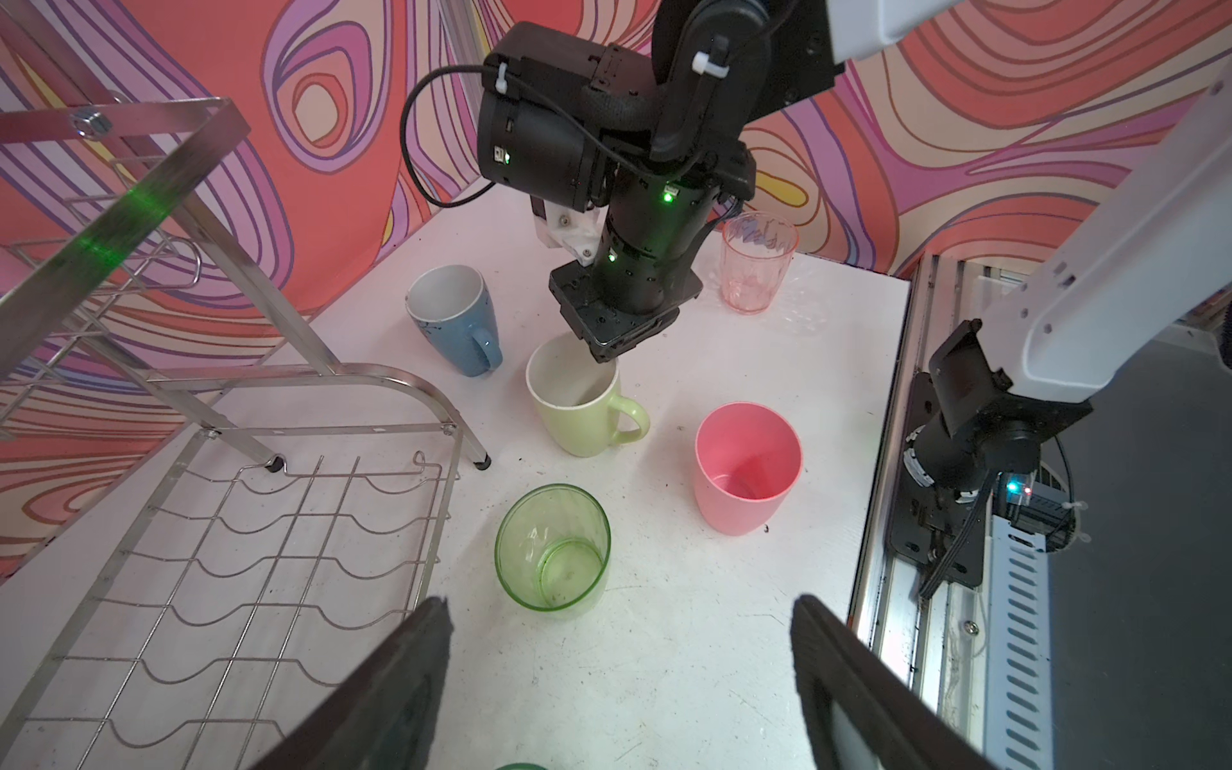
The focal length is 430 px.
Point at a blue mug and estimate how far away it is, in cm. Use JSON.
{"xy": [434, 300], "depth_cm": 47.9}
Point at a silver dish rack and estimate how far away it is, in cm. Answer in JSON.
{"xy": [267, 568], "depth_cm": 40.1}
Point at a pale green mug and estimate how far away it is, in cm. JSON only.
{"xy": [579, 423], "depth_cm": 38.0}
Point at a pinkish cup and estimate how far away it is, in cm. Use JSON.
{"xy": [751, 455], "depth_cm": 38.9}
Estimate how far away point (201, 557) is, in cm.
41.1
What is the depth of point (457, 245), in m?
0.667
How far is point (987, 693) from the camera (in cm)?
31.2
